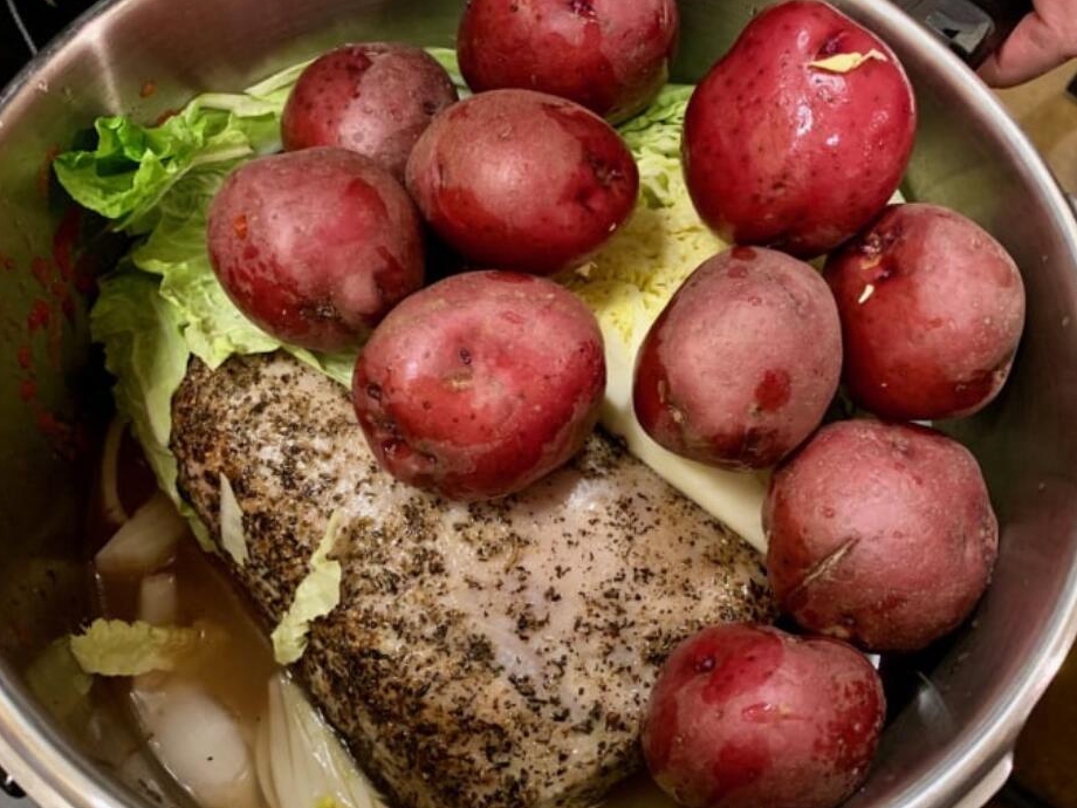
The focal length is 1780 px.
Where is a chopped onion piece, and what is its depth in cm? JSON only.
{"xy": [324, 789], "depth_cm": 49.2}
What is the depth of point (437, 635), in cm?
45.0
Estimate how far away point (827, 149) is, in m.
0.434
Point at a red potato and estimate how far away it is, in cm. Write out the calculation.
Location: (797, 131)
Edges: (746, 242), (851, 21)
Size in pixels = √((851 - 746)² + (242 - 21)²) = 245 px
Real size ≈ 6.0 cm
Depth = focal length × real size / size in pixels = 1780 × 6.0 / 245 = 43.6 cm
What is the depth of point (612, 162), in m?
0.443
